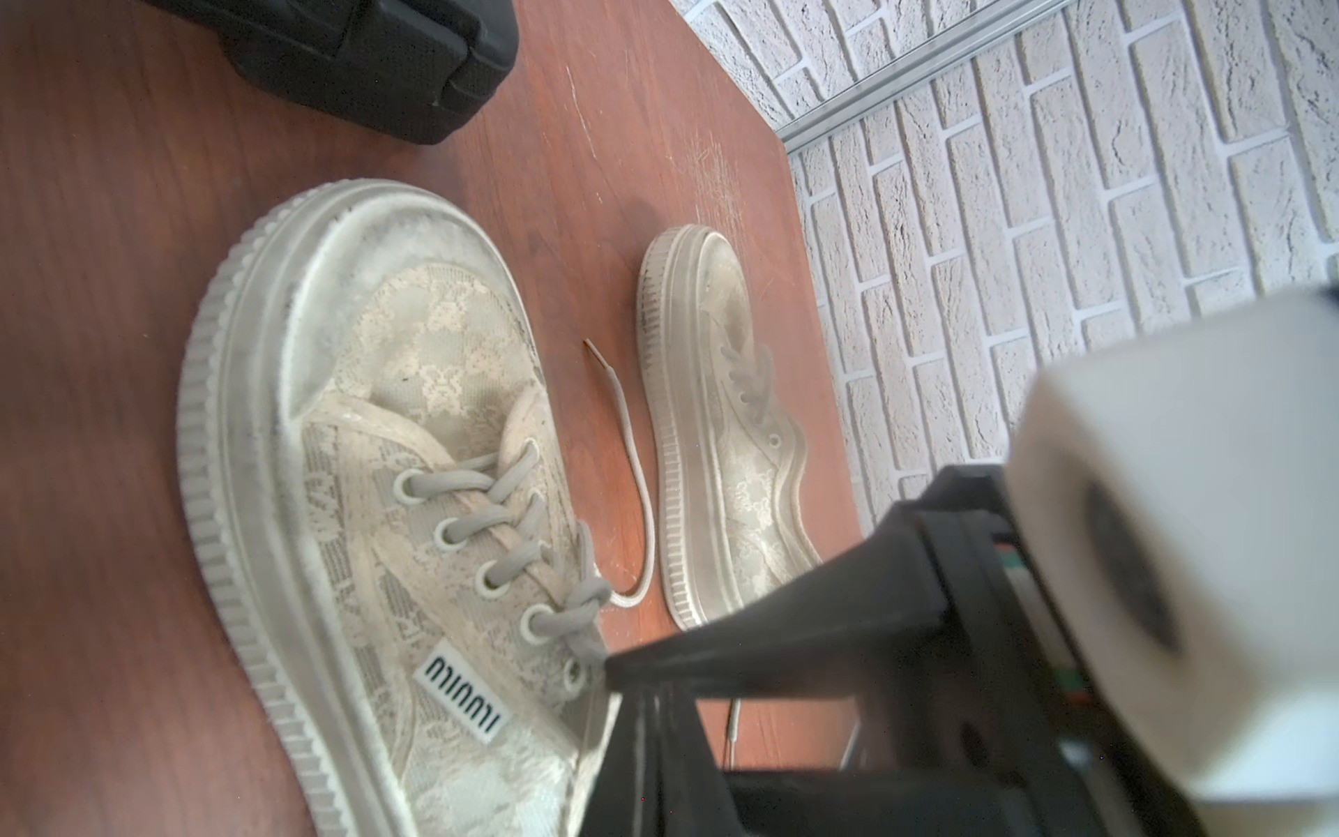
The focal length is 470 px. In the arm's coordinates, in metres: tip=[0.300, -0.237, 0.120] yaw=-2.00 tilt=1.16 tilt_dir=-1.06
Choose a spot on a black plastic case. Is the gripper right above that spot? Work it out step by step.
Black plastic case: pixel (402, 65)
Spot straight below the gripper: (534, 684)
Gap right in the image ≈ -0.055 m
Gap up in the image ≈ 0.167 m
Image right, in the arm's axes = (cos(yaw), sin(yaw)) = (cos(-2.00), sin(-2.00)) = (-0.416, -0.909)
Image up, in the arm's axes = (-sin(yaw), cos(yaw)) = (0.909, -0.416)
Move = gap right · image right + gap up · image up = -0.055 · (-0.416, -0.909) + 0.167 · (0.909, -0.416) = (0.175, -0.019) m
New position = tip + move = (0.300, -0.237) + (0.175, -0.019) = (0.475, -0.256) m
Length of the move = √(0.175² + (-0.019)²) = 0.176 m
Lined up (within 0.02 m)? 0.176 ≥ 0.02, so no
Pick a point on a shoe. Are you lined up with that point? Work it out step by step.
Shoe: pixel (732, 448)
Spot straight below the gripper: (534, 684)
Gap right in the image ≈ 0.140 m
Gap up in the image ≈ 0.099 m
Image right, in the arm's axes = (cos(yaw), sin(yaw)) = (cos(-2.00), sin(-2.00)) = (-0.416, -0.909)
Image up, in the arm's axes = (-sin(yaw), cos(yaw)) = (0.909, -0.416)
Move = gap right · image right + gap up · image up = 0.140 · (-0.416, -0.909) + 0.099 · (0.909, -0.416) = (0.032, -0.168) m
New position = tip + move = (0.300, -0.237) + (0.032, -0.168) = (0.332, -0.405) m
Length of the move = √(0.032² + (-0.168)²) = 0.171 m
Lined up (within 0.02 m)? 0.171 ≥ 0.02, so no
